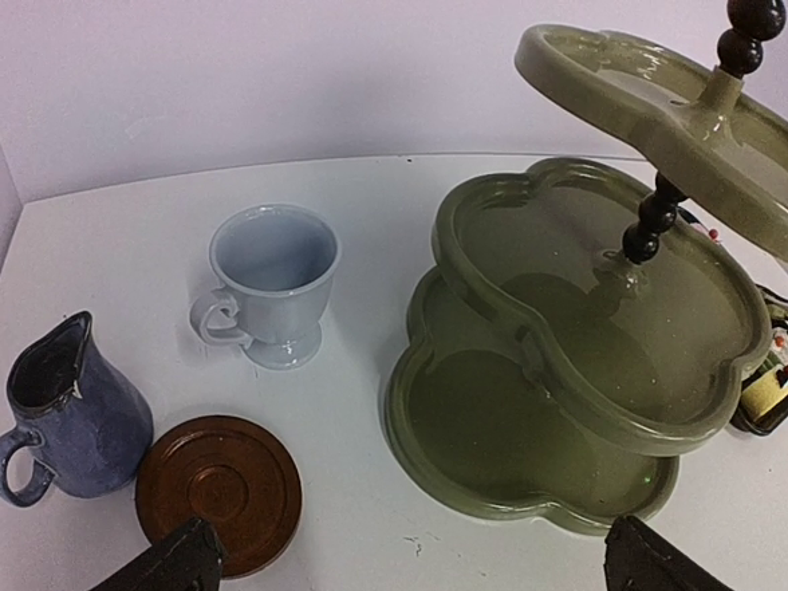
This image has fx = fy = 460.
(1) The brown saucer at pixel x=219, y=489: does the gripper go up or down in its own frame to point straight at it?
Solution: Down
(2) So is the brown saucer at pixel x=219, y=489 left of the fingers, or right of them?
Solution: Left
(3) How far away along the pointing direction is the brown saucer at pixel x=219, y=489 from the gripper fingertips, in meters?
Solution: 0.122 m
